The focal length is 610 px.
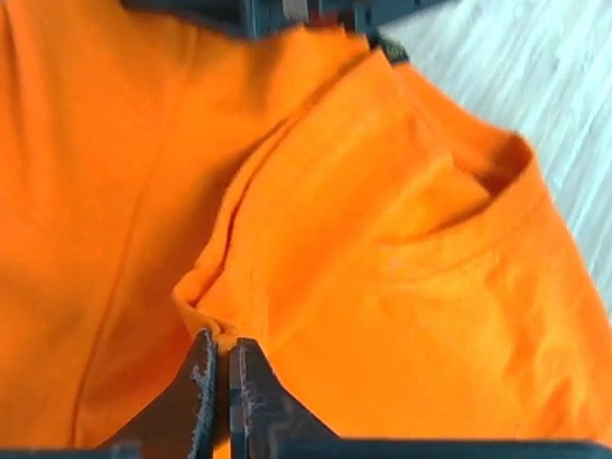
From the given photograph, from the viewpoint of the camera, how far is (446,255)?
0.819 feet

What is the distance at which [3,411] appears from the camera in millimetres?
153

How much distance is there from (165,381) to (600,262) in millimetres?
242

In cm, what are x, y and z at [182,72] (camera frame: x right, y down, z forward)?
(-4.0, -5.0, 19.6)

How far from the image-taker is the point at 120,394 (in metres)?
0.165

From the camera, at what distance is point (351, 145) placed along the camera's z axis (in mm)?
224

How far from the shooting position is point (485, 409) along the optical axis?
10.05 inches

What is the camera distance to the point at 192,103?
0.197 m

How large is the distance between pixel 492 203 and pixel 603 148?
4.43 inches

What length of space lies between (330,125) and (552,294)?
0.128m

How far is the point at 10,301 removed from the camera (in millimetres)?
158

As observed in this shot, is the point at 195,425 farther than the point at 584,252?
No

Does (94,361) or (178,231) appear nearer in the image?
(94,361)

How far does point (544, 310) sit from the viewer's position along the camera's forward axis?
0.271 m

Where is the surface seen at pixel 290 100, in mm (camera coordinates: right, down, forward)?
(-6, -44, 215)

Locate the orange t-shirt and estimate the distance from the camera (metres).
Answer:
(53, 207), 0.169 metres

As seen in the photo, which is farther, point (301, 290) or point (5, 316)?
point (301, 290)

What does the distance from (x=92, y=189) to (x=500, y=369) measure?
182 millimetres
